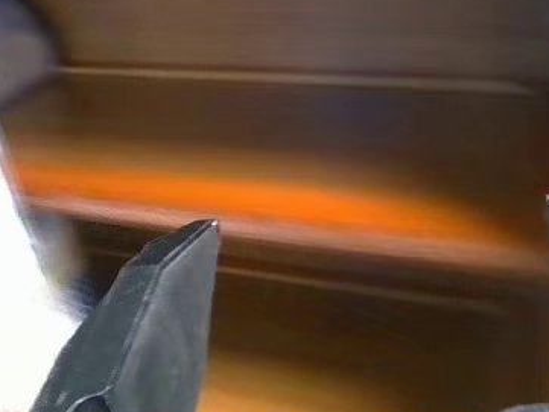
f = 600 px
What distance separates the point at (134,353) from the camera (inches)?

3.0 in.

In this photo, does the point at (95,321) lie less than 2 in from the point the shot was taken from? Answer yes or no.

No.

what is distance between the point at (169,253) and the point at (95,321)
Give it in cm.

1.7 cm.

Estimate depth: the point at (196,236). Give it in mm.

105 mm.

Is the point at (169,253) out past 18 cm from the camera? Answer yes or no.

No.

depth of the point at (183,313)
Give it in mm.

93 mm.

